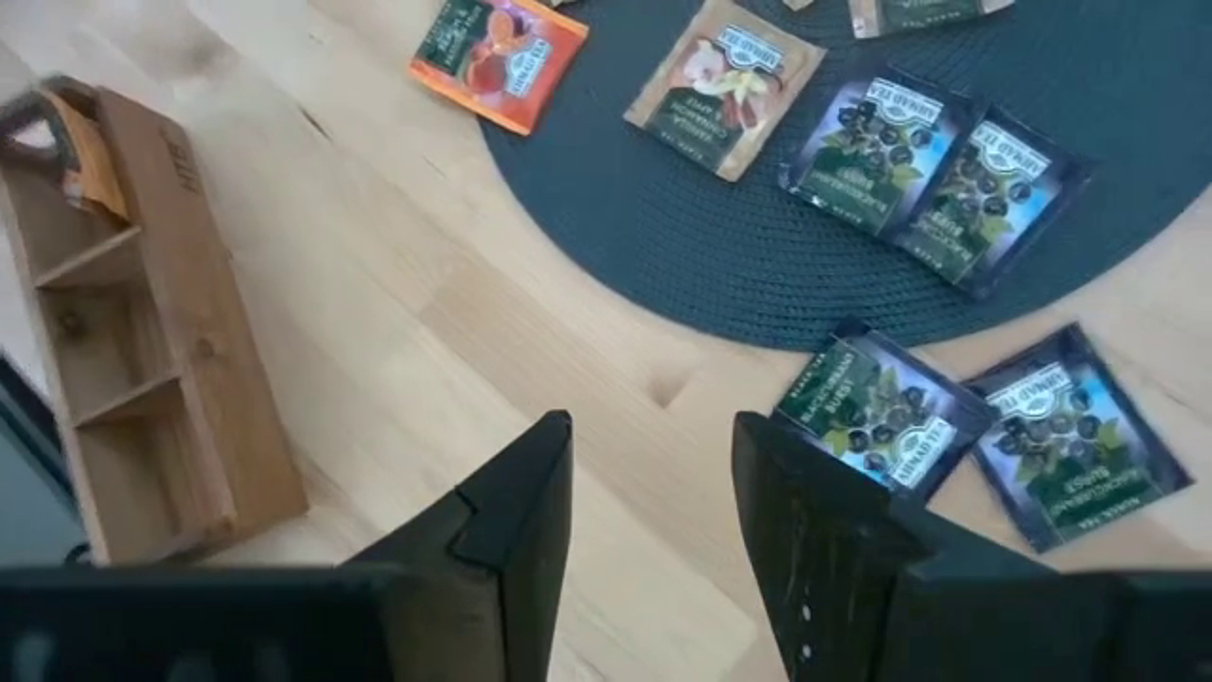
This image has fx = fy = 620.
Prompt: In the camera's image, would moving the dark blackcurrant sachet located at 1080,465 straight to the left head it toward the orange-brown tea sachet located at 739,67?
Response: yes

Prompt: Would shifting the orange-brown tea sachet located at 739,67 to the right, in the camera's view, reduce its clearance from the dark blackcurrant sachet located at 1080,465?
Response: yes

